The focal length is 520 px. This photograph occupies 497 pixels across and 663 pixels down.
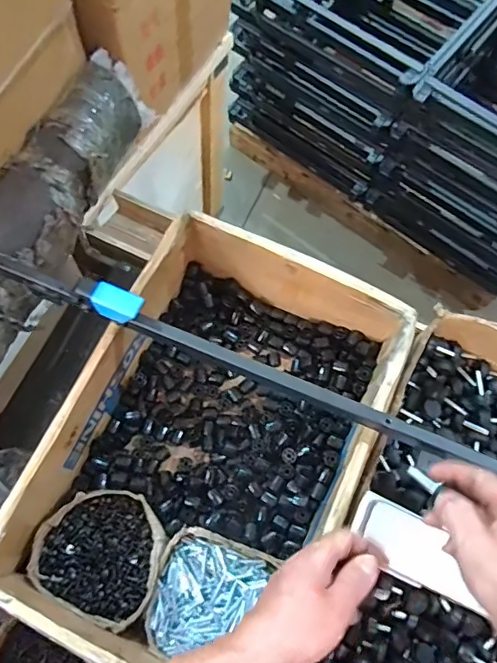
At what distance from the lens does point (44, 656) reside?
633 millimetres

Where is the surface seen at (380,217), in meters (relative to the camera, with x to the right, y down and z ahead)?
(0.396, -0.341, 1.602)

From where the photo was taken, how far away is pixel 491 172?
4.105 ft

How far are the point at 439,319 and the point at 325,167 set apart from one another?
1.00 meters

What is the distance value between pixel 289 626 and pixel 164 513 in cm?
32.1

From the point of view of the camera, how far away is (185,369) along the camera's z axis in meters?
0.80

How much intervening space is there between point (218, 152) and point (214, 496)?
37.39 inches

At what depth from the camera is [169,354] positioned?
31.22 inches

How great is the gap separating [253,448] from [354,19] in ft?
5.24

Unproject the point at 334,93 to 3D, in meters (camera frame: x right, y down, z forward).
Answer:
(0.223, -0.619, 1.393)

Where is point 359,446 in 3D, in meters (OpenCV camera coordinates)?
(0.130, 0.137, 0.610)

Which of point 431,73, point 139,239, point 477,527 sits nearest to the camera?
point 477,527

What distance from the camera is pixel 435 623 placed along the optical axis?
65.0 cm

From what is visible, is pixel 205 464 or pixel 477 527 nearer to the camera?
pixel 477 527

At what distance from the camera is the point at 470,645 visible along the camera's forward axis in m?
0.64

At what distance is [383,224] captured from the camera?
1640 millimetres

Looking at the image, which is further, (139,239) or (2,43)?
(139,239)

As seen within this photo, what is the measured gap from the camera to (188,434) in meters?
0.76

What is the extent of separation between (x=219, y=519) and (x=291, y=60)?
1.19m

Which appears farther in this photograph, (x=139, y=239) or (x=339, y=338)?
(x=139, y=239)

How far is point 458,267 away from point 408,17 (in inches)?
31.66

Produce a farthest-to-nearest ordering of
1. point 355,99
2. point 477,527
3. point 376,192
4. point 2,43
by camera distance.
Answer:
point 376,192 → point 355,99 → point 2,43 → point 477,527

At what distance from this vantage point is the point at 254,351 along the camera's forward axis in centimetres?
80.3
